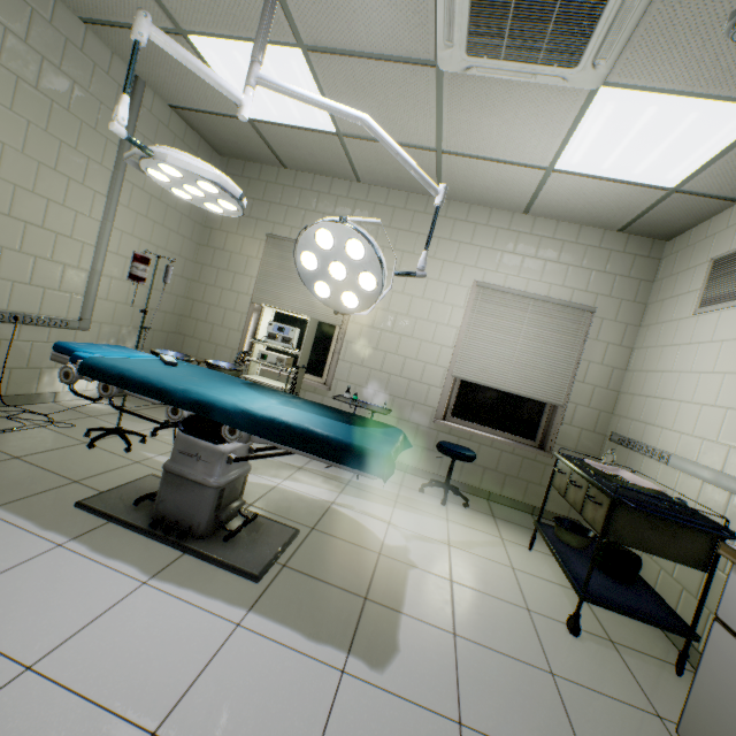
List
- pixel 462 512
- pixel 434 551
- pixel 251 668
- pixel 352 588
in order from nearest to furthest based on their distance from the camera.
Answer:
pixel 251 668 → pixel 352 588 → pixel 434 551 → pixel 462 512

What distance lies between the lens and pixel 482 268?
170 inches

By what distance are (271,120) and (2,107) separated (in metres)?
2.06

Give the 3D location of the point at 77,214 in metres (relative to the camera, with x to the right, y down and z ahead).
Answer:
(-2.68, -1.42, 3.40)

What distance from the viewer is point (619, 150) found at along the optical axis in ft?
9.14

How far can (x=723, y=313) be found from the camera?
2828 millimetres

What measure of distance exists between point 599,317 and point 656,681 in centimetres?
324

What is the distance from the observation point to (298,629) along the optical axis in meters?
1.71

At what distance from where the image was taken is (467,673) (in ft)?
5.66

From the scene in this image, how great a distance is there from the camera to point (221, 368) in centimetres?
355

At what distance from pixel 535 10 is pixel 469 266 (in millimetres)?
2583

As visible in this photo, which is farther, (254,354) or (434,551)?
(254,354)

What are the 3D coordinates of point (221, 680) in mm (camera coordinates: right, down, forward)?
(-550, 1171, 1380)

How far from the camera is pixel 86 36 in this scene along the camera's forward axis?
3082 mm

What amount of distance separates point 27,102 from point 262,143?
206cm

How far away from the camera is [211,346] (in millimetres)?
4988

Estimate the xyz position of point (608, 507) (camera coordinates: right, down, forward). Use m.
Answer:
(1.43, 0.83, 2.19)

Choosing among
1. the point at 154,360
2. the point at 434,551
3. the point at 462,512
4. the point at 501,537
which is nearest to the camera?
the point at 154,360

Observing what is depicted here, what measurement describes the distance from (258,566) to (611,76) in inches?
138

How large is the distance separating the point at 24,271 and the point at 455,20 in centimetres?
373

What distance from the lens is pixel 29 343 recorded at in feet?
10.8

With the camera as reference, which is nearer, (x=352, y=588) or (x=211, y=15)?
(x=352, y=588)

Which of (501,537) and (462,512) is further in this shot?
(462,512)
